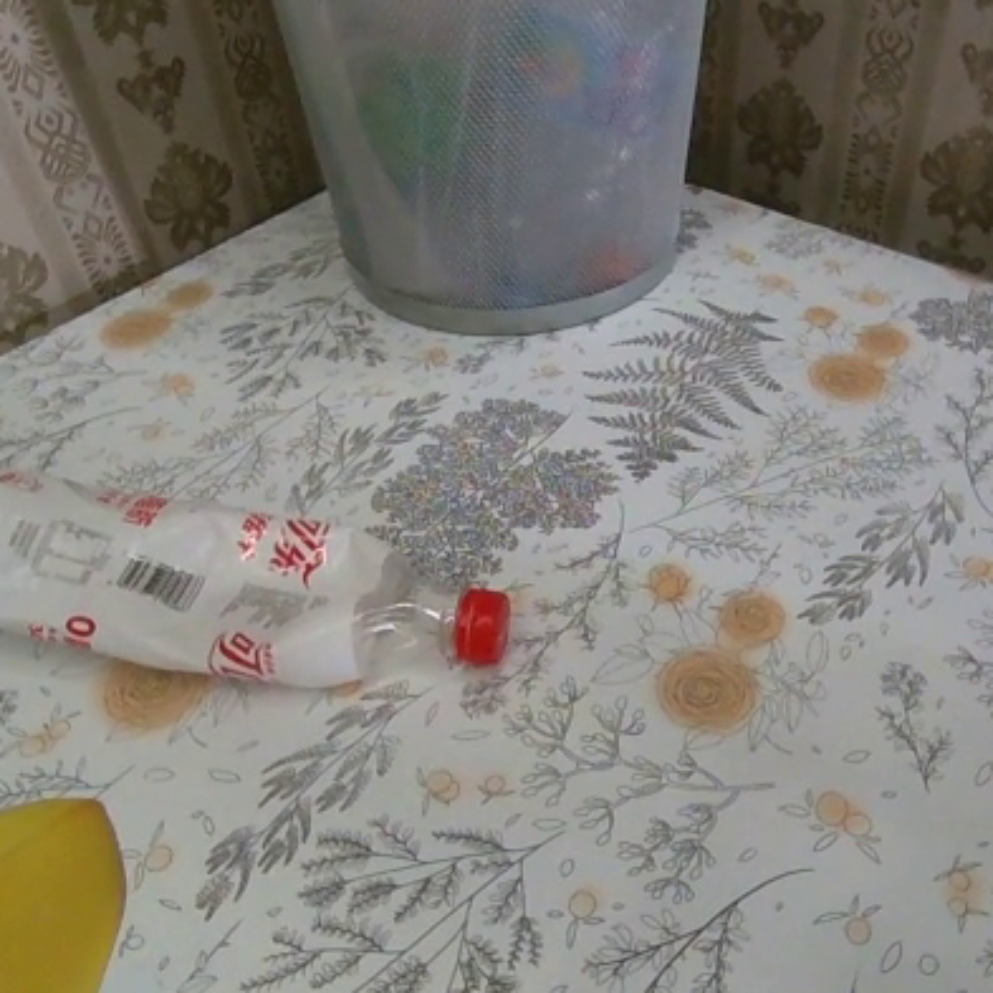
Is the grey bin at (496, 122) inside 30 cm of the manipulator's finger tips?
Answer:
No
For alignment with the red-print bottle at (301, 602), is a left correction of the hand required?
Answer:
Yes
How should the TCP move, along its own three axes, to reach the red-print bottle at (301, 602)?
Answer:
Left: 11.9 cm; down: 14.8 cm; forward: 26.8 cm
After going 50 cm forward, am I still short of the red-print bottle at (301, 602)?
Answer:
No
